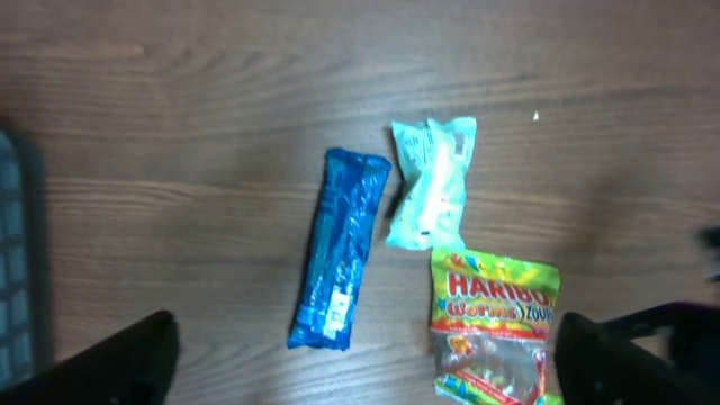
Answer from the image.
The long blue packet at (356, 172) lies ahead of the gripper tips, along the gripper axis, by 9.6 in.
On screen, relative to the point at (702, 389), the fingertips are higher.
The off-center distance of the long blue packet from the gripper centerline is 0.2 in to the left.
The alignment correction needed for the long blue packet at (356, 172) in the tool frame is 0.2 in to the left and 2.0 in down.
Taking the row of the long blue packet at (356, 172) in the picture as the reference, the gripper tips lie below it.
